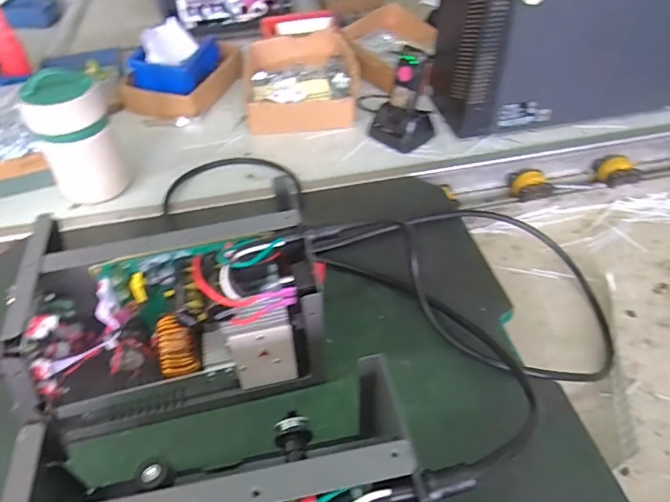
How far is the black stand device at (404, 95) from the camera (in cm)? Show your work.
Opposite edges: (431, 56), (392, 149)
Physical size: about 15.2 cm
Size in pixels = sqrt((431 - 392)^2 + (149 - 56)^2) = 101 px
Focal length: about 490 px
Distance = focal length * physical size / size in pixels = 490 * 15.2 / 101 = 73.7 cm
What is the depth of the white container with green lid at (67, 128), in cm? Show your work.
Opposite edges: (53, 68), (92, 204)
Physical size: about 18.7 cm
Size in pixels = sqrt((92 - 53)^2 + (204 - 68)^2) = 141 px
Distance = focal length * physical size / size in pixels = 490 * 18.7 / 141 = 65.0 cm
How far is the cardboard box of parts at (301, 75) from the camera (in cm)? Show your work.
Opposite edges: (243, 79), (360, 79)
Physical size: about 20.8 cm
Size in pixels = 360 - 243 = 117 px
Distance = focal length * physical size / size in pixels = 490 * 20.8 / 117 = 87.1 cm
